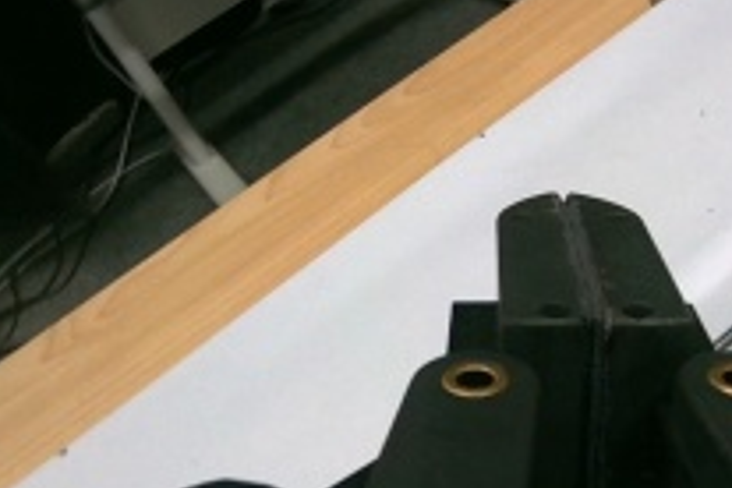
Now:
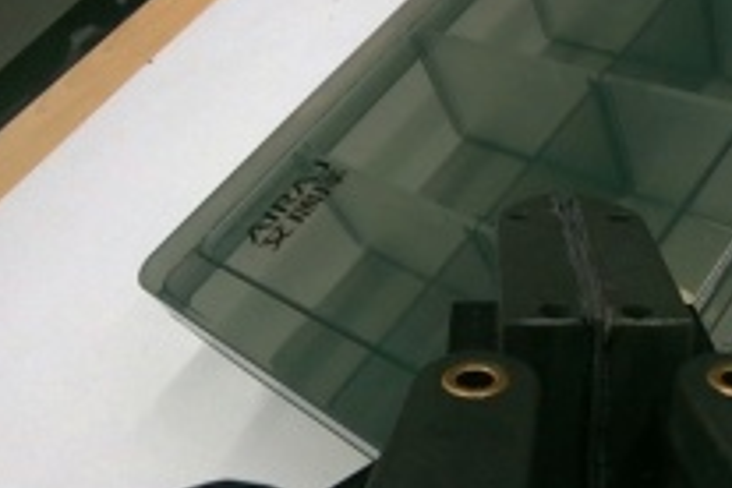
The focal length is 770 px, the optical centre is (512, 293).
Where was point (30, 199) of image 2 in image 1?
[350, 265]
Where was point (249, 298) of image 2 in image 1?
out of view
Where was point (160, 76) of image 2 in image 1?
[494, 155]
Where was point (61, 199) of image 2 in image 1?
[387, 275]
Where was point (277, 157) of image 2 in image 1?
out of view
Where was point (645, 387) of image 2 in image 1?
on the gripper
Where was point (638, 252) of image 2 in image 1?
on the gripper
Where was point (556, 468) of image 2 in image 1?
on the gripper
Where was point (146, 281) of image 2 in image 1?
out of view
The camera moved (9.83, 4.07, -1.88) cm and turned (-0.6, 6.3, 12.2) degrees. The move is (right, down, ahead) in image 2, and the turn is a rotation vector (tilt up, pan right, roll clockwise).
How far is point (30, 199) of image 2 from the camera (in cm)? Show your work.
In image 1: (350, 265)
Lens distortion: small
Without the rotation = (350, 265) rotated by (0.6, -6.3, -12.2) degrees = (256, 301)
Parallax in x = 256 - 30 = 226 px
Pixels from centre = 256 - 512 = -256 px
Depth = (focal length * move right - pixels from centre * move ahead) / parallax = (770 * 9.83 - (-256) * (-1.88)) / 226 = (7569.1 - 481.28) / 226 = 7087.82 / 226 = 31.4 cm
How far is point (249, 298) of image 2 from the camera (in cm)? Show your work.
In image 1: out of view, so can't triangulate
Depth by eye: about 16.9 cm
